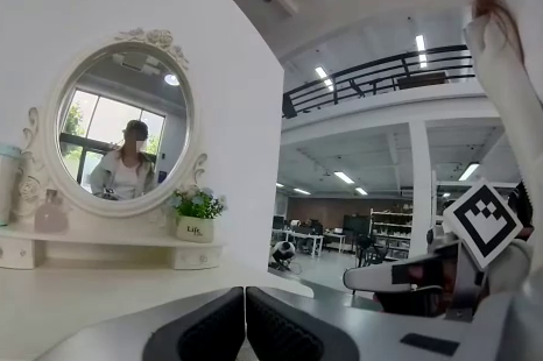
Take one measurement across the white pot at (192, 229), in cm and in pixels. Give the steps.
True span ≈ 11.1 cm
Opposite edges: (177, 227), (212, 231)
Span in pixels = √((212 - 177)² + (231 - 227)²) = 35 px
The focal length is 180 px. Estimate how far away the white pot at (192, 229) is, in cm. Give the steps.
Depth = focal length · true span / span in pixels = 180 · 11.1 / 35 = 57.1 cm
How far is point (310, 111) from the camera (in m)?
3.205
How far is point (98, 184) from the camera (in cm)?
44.1
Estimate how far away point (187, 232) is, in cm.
52.3
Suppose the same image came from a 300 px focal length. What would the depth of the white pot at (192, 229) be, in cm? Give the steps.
Depth = focal length · true span / span in pixels = 300 · 11.1 / 35 = 95.1 cm
